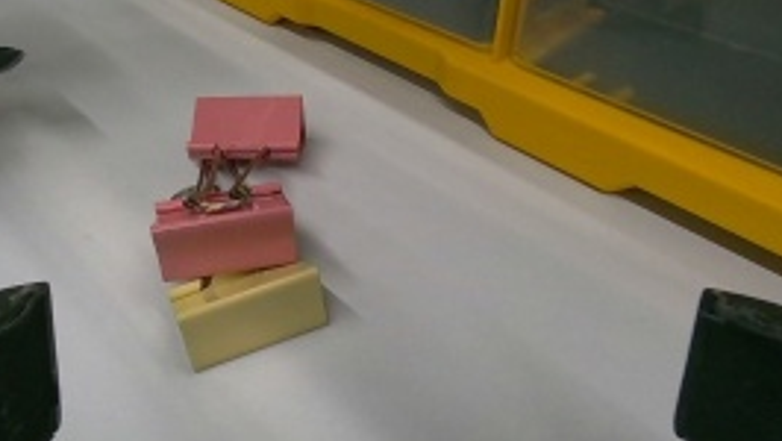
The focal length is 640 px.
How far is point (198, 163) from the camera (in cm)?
25.3
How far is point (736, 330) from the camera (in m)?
0.081
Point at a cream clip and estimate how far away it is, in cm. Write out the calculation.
Position in the image: (251, 313)
Opposite edges: (180, 331), (322, 284)
Span in pixels = sqrt((322 - 180)**2 + (331 - 284)**2) = 150 px
Physical span ~ 4.2 cm
Distance = focal length * physical span / span in pixels = 640 * 4.2 / 150 = 17.9 cm
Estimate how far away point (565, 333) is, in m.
0.182
